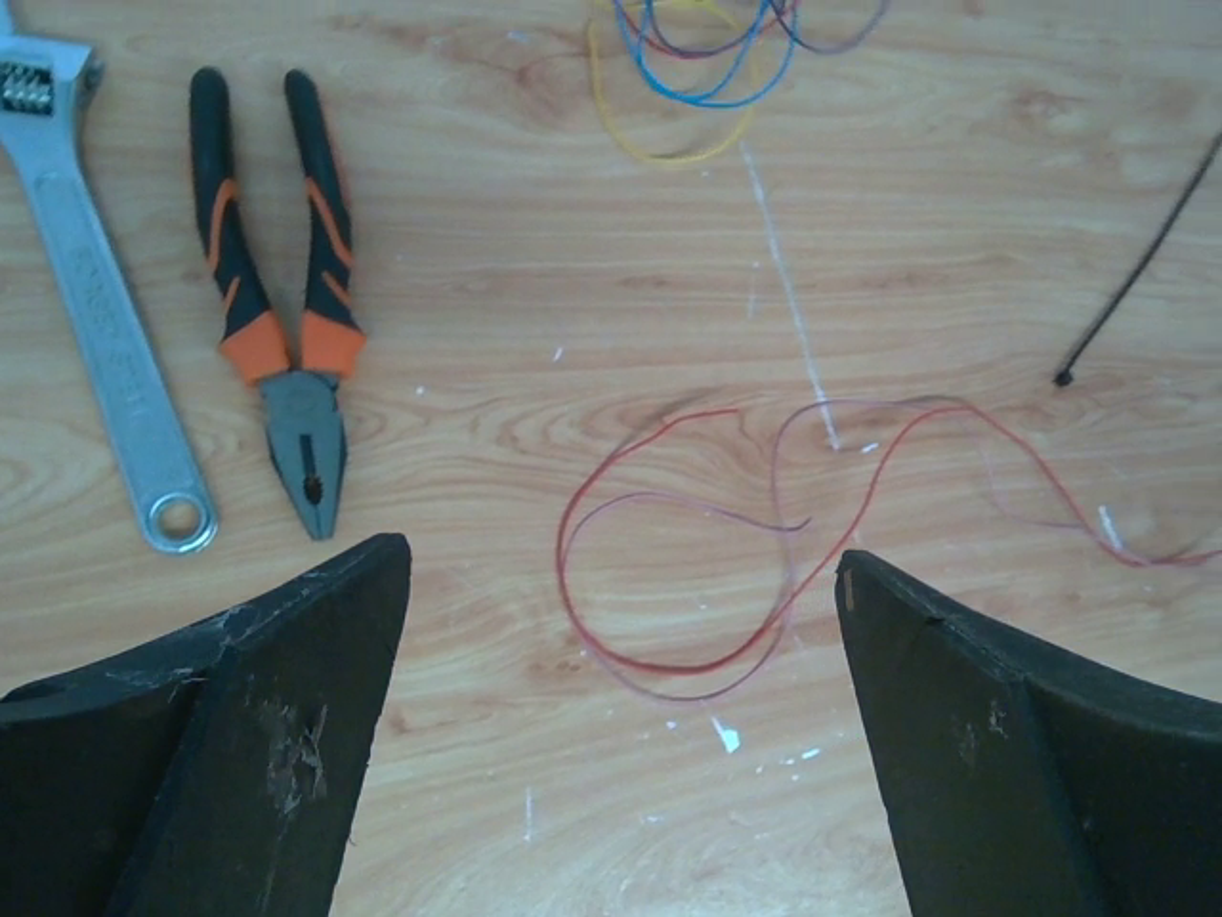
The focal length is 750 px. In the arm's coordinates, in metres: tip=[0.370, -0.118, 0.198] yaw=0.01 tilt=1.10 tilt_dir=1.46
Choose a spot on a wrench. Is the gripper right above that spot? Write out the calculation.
Wrench: at (48, 77)
Spot straight below the gripper: (524, 593)
Offset right in the image ≈ -0.201 m
Offset up in the image ≈ 0.192 m
Image right, in the arm's axes = (cos(yaw), sin(yaw)) = (cos(0.01), sin(0.01)) = (1.000, 0.010)
Image up, in the arm's axes = (-sin(yaw), cos(yaw)) = (-0.010, 1.000)
Move = offset right × image right + offset up × image up = -0.201 × (1.000, 0.010) + 0.192 × (-0.010, 1.000) = (-0.203, 0.190) m
New position = tip + move = (0.370, -0.118) + (-0.203, 0.190) = (0.167, 0.072) m
Distance to move = √((-0.203)² + 0.190²) = 0.278 m
Lined up (within 0.02 m)? 0.278 ≥ 0.02, so no
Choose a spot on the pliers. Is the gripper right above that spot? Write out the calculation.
Pliers: at (308, 440)
Spot straight below the gripper: (524, 593)
Offset right in the image ≈ -0.091 m
Offset up in the image ≈ 0.056 m
Image right, in the arm's axes = (cos(yaw), sin(yaw)) = (cos(0.01), sin(0.01)) = (1.000, 0.010)
Image up, in the arm's axes = (-sin(yaw), cos(yaw)) = (-0.010, 1.000)
Move = offset right × image right + offset up × image up = -0.091 × (1.000, 0.010) + 0.056 × (-0.010, 1.000) = (-0.092, 0.055) m
New position = tip + move = (0.370, -0.118) + (-0.092, 0.055) = (0.278, -0.063) m
Distance to move = √((-0.092)² + 0.055²) = 0.107 m
Lined up (within 0.02 m)? 0.107 ≥ 0.02, so no
